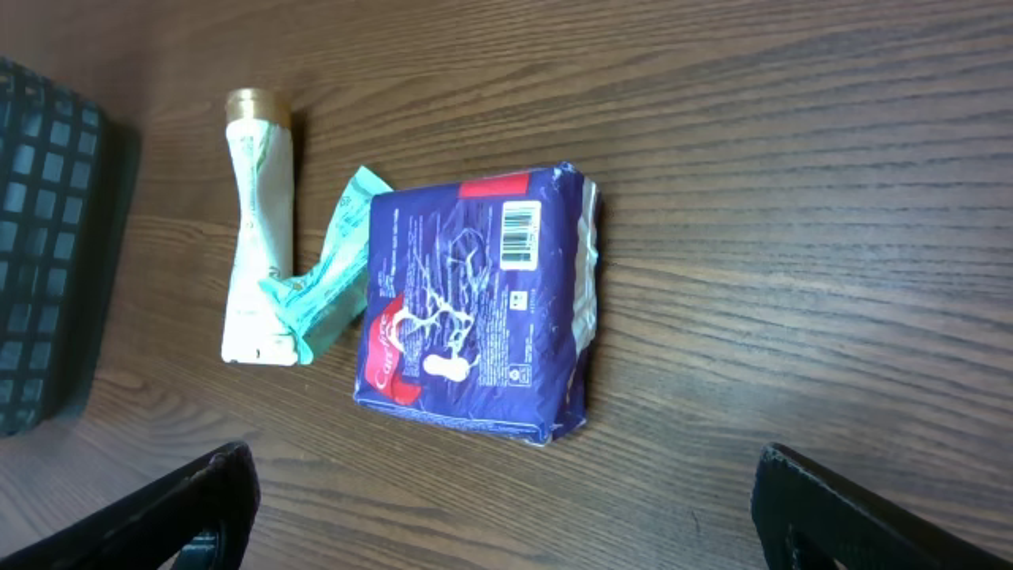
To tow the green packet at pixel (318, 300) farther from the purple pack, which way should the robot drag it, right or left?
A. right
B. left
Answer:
B.
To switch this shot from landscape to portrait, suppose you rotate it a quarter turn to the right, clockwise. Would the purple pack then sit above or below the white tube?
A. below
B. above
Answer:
A.
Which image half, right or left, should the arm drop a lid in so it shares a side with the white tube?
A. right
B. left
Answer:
B.
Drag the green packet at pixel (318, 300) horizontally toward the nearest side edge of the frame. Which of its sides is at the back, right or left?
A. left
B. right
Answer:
B.
